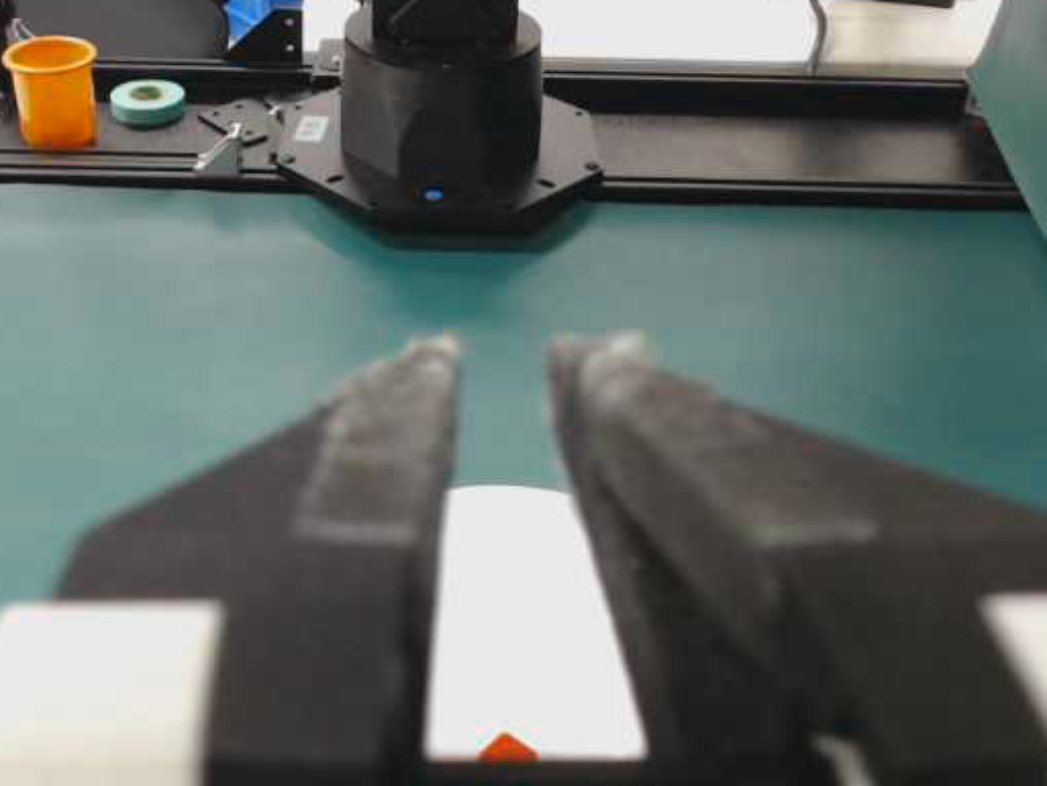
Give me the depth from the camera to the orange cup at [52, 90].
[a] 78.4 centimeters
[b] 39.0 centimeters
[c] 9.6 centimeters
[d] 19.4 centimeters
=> a
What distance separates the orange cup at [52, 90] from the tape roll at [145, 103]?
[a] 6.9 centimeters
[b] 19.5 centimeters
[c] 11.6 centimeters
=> a
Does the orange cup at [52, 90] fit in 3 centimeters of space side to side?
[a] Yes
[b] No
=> b
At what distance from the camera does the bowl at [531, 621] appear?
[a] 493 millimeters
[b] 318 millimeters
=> a
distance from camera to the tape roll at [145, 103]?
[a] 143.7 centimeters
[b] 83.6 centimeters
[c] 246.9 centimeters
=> b
